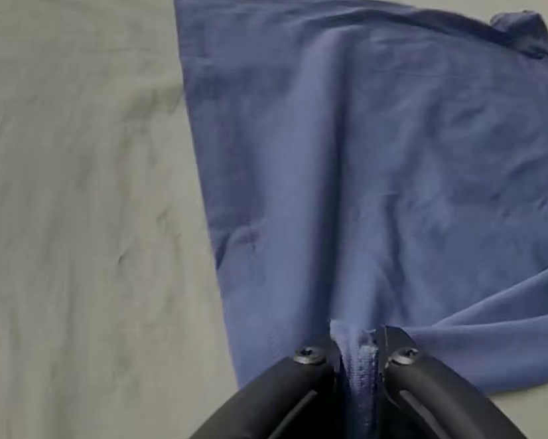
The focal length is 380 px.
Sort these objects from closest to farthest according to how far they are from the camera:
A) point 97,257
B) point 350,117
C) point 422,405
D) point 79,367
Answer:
1. point 422,405
2. point 79,367
3. point 97,257
4. point 350,117

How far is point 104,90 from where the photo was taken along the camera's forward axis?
0.212m

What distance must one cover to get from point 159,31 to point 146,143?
0.394 ft

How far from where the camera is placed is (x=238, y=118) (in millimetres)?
218

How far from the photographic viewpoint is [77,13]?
25.6 cm

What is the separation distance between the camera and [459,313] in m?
0.160

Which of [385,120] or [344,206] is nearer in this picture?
[344,206]

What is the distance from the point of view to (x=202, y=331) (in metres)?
0.147

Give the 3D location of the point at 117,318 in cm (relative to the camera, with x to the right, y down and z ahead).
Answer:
(-6.3, 4.0, 14.3)

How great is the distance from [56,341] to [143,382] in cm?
3.8

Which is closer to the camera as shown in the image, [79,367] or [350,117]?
[79,367]

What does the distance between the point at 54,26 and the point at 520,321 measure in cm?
36.4

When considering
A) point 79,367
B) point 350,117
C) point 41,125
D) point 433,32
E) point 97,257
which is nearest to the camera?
point 79,367

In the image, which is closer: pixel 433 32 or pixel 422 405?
pixel 422 405

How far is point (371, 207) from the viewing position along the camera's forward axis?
0.195 metres

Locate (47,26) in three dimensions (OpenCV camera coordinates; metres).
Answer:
(-0.186, -0.138, 0.240)

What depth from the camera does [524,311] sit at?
164mm

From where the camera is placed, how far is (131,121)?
0.202m

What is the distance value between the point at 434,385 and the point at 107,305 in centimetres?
12.4

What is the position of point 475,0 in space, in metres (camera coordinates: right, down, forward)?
(0.370, -0.415, 0.560)

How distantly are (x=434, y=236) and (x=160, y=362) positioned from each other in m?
0.144

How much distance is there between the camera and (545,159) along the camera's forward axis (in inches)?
10.39
